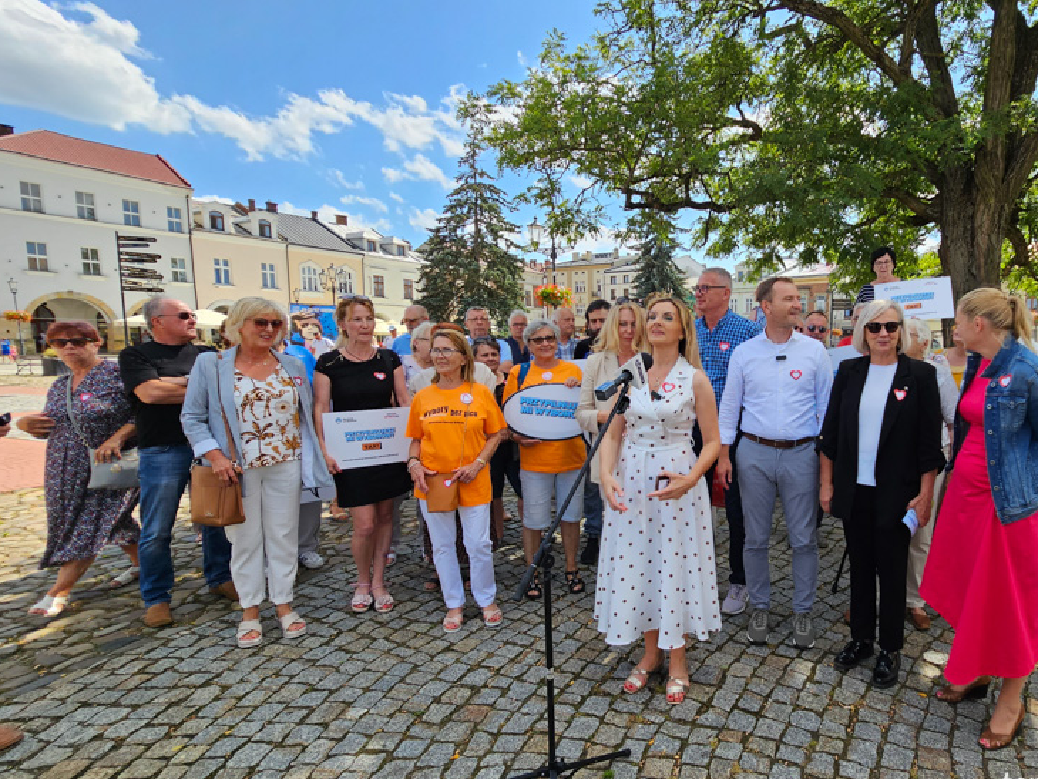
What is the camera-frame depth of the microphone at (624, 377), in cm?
286.4
